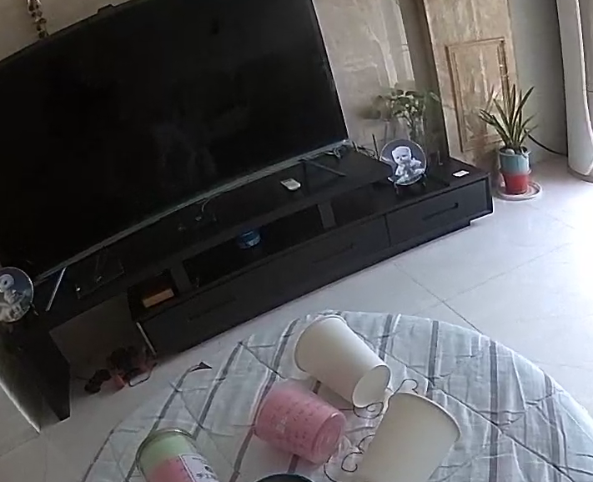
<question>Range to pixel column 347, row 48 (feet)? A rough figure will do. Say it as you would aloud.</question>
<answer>Seven feet</answer>
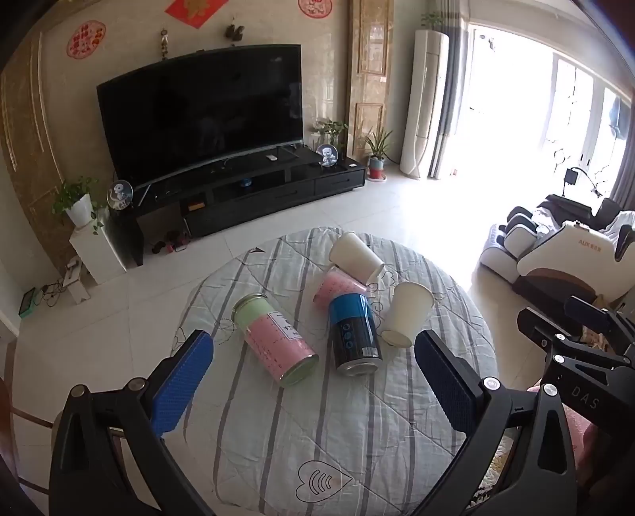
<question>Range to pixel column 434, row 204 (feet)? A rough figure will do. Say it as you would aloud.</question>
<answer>Seven feet</answer>
